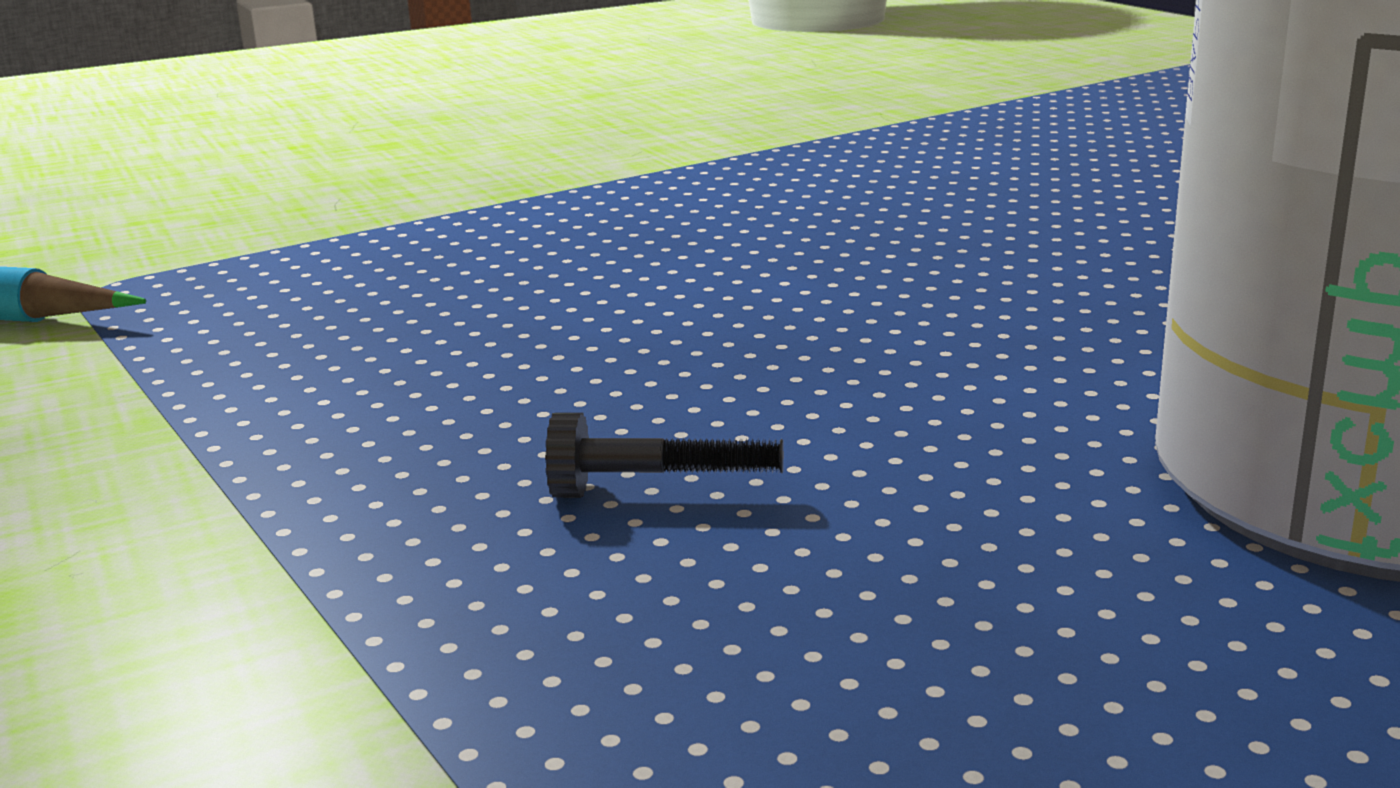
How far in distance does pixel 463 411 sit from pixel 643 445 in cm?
5.4

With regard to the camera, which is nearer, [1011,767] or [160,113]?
[1011,767]

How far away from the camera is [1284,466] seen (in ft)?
0.704

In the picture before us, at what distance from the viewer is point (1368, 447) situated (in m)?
0.205

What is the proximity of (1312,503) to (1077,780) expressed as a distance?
0.211 feet

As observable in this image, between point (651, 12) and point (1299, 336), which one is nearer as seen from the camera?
point (1299, 336)

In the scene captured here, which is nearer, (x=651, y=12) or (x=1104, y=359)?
(x=1104, y=359)

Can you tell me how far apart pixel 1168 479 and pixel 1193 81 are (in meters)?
0.067

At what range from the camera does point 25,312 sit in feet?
1.104

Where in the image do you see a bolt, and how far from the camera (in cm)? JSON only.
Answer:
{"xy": [642, 455], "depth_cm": 24.4}

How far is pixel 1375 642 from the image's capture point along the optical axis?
0.659 feet

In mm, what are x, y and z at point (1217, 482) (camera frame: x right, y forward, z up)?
(79, 226, -14)

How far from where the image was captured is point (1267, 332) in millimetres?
211

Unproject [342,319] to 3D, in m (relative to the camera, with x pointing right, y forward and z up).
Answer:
(-0.081, 0.335, 0.017)

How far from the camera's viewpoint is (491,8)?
3.384m

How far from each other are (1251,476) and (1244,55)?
0.062 metres

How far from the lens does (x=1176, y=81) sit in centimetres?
53.2

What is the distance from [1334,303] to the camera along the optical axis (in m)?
0.202
